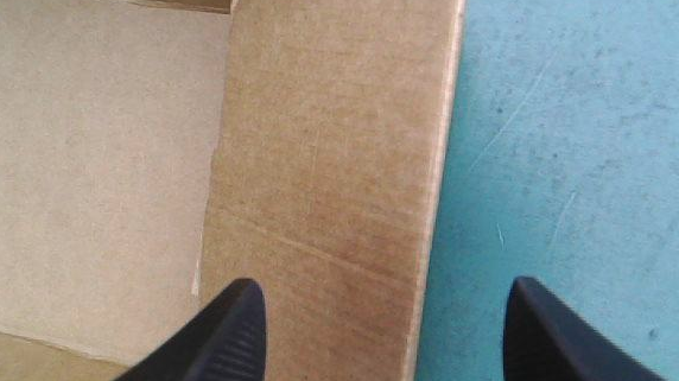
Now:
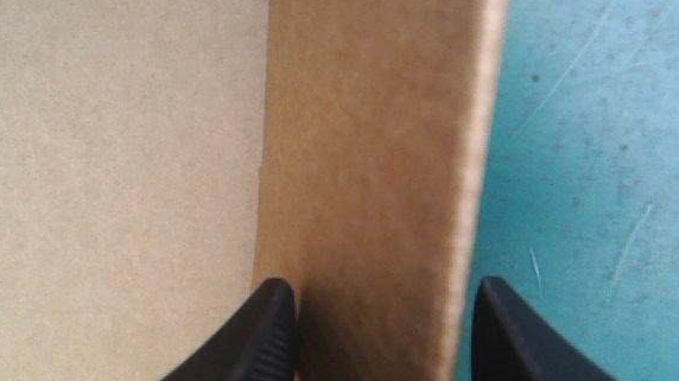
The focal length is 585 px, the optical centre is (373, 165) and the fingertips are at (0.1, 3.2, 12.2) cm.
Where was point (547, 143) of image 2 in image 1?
[508, 151]
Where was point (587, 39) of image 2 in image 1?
[531, 87]
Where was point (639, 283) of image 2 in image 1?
[568, 246]
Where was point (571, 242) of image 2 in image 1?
[524, 219]
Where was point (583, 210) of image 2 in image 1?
[531, 197]
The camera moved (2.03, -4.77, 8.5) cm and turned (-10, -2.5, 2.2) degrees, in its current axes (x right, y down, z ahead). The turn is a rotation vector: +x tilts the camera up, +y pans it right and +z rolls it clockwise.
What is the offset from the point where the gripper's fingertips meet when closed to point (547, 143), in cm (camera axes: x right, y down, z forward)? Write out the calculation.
In image 1: (508, 151)
Lens distortion: small
Corrected for the turn = (508, 151) rotated by (10, 2.5, -2.2) degrees = (536, 41)
Shift in y = 41 - 143 = -102 px
Pixels from centre = 41 - 165 = -124 px
Depth = (focal length * move down - pixels from centre * move ahead) / shift = (585 * (-4.77) - (-124) * 8.5) / (-102) = (-2790.45 - (-1054)) / (-102) = -1736.45 / (-102) = 17.0 cm
Right of the camera = (x - centre x) * depth / focal length = (547 - 373) * 17.0 / 585 = 5.1 cm
Down from the camera = (y - centre y) * depth / focal length = (143 - 165) * 17.0 / 585 = -0.6 cm
Offset = (right, down, depth) - fingertips = (5.1, -0.6, 17.0) - (0.1, 3.2, 12.2) = (5.0, -3.8, 4.8) cm
Between the fingers? no
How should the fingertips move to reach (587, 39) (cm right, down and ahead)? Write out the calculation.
In image 1: (531, 87)
Lens distortion: small
Corrected for the turn = (531, 87) rotated by (10, 2.5, -2.2) degrees = (561, -29)
Shift in y = -29 - 39 = -68 px
Pixels from centre = -29 - 165 = -194 px
Depth = (focal length * move down - pixels from centre * move ahead) / shift = (585 * (-4.77) - (-194) * 8.5) / (-68) = (-2790.45 - (-1649)) / (-68) = -1141.45 / (-68) = 16.8 cm
Right of the camera = (x - centre x) * depth / focal length = (587 - 373) * 16.8 / 585 = 6.1 cm
Down from the camera = (y - centre y) * depth / focal length = (39 - 165) * 16.8 / 585 = -3.6 cm
Offset = (right, down, depth) - fingertips = (6.1, -3.6, 16.8) - (0.1, 3.2, 12.2) = (6.0, -6.8, 4.6) cm
Between the fingers? no
